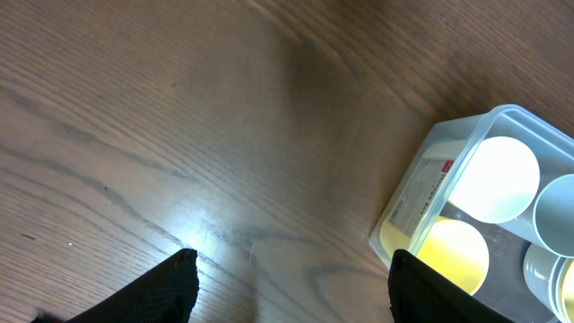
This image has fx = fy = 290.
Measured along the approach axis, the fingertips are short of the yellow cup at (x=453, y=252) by 12.4 cm.
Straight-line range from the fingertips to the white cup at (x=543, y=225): 29.0 cm.
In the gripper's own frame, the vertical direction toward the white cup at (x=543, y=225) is down.
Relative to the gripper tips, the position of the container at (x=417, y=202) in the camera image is higher.
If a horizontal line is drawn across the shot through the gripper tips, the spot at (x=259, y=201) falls above it.
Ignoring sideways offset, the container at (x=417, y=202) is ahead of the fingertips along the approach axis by 15.6 cm.
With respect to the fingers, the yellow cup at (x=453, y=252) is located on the right.
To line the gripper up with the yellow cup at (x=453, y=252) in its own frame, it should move 14.5 cm right and 11.2 cm down.
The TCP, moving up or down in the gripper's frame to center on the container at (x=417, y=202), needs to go 8.0 cm down.
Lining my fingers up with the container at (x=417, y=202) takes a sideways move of 12.0 cm right.
